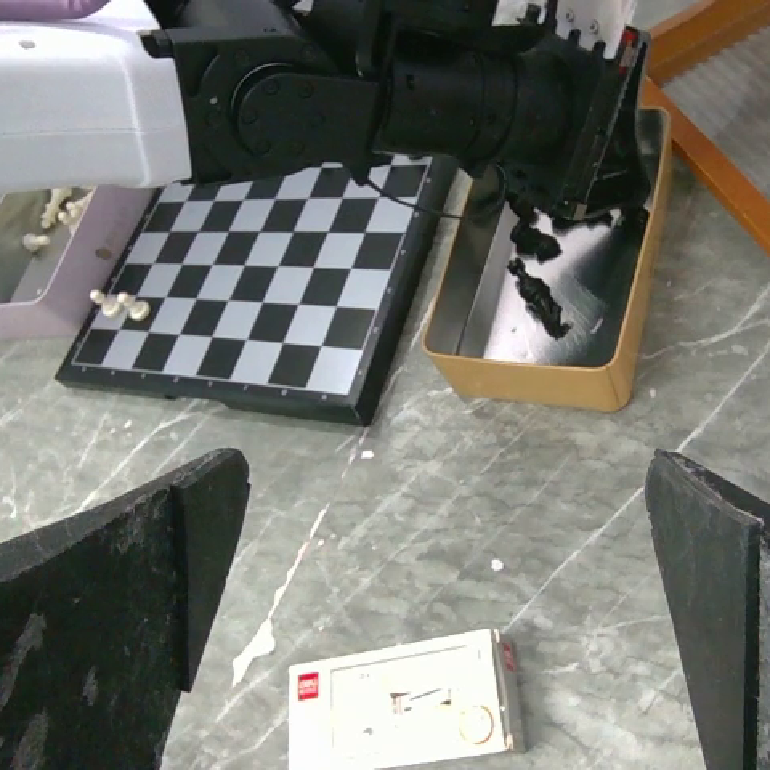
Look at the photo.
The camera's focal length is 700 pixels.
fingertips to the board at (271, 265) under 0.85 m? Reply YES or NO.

YES

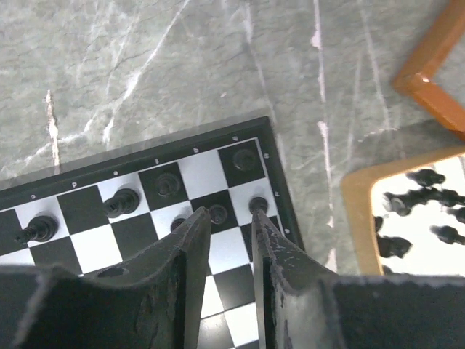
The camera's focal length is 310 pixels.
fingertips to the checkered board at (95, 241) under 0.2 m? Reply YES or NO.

YES

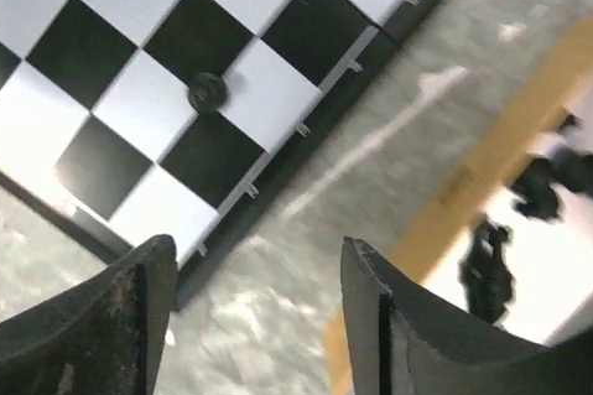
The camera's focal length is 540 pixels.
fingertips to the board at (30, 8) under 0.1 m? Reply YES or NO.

NO

